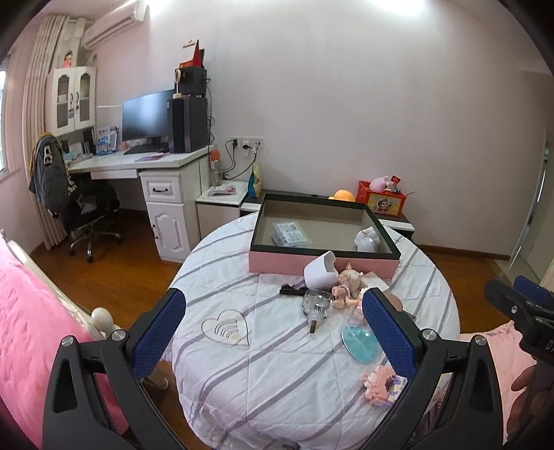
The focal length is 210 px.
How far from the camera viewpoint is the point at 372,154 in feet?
4.55

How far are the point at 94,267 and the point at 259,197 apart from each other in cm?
143.5

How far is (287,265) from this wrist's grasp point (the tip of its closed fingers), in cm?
23.9

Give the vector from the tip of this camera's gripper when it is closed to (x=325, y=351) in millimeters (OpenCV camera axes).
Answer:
(71, 129, 111)

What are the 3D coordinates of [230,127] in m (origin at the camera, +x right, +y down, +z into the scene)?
(-0.304, -0.738, 1.428)

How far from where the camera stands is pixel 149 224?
1794 millimetres

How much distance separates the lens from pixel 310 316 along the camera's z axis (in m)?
0.29

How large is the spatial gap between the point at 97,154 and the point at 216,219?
160.8cm

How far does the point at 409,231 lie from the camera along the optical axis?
4.016 ft

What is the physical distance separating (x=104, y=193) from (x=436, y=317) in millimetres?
2064

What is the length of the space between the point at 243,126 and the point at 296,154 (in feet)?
1.44

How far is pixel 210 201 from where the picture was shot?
1310 mm

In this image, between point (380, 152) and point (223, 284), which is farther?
point (380, 152)

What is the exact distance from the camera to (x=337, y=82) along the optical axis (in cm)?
117.2

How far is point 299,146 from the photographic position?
144.1cm

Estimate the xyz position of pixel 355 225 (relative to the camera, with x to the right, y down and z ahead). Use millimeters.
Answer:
(227, -6, 546)

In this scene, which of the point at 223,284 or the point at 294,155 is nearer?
the point at 223,284

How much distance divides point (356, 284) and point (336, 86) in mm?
1406

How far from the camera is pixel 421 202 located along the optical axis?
1482mm

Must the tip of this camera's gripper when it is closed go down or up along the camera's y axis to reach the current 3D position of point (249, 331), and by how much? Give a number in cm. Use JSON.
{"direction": "down", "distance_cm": 10.7}

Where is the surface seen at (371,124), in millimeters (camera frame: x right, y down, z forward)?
(715, -741, 1279)

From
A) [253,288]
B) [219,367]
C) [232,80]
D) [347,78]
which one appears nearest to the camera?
[219,367]

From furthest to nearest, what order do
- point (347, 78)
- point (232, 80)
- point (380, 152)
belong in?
point (380, 152) > point (232, 80) > point (347, 78)

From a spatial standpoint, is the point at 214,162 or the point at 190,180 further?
the point at 214,162

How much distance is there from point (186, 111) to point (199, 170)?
1.315 ft

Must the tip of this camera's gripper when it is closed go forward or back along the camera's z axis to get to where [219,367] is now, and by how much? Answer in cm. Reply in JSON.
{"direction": "forward", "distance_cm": 8.6}

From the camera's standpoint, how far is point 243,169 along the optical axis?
155.9cm
